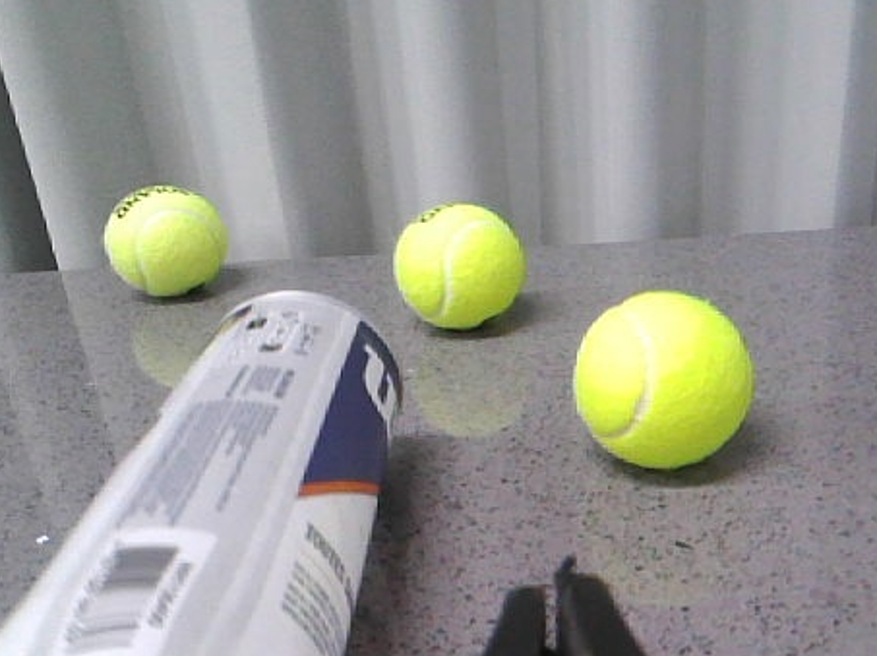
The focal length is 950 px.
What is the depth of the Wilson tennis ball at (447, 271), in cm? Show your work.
True size ≈ 6.4 cm
Endpoints: (404, 295), (514, 234)
Size in the image = √((514 - 404)² + (295 - 234)²) = 126 px
Depth = focal length · true size / size in the image = 950 · 6.4 / 126 = 48.3 cm
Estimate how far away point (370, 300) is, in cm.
56.1
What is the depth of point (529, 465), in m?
0.368
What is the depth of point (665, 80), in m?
0.619
